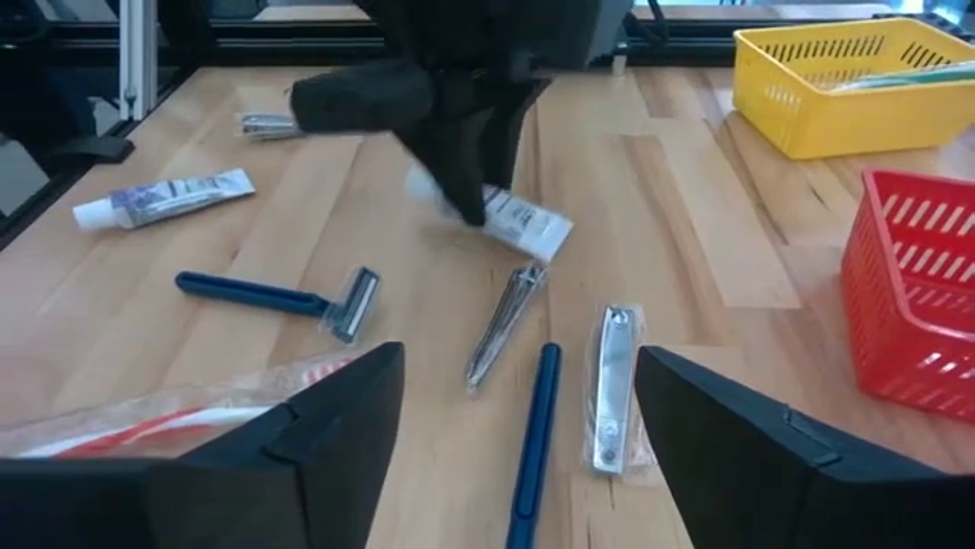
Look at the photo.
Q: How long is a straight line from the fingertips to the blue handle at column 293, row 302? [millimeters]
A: 183
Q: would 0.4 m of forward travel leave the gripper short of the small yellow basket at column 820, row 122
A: no
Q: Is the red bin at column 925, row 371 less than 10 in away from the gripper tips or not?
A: yes
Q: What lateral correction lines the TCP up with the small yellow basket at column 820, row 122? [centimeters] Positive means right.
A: +21.3
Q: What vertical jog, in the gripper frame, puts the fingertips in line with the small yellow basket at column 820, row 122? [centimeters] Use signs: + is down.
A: -3.7
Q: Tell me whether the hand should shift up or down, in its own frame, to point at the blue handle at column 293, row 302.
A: down
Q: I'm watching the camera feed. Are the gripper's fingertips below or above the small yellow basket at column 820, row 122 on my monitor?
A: below
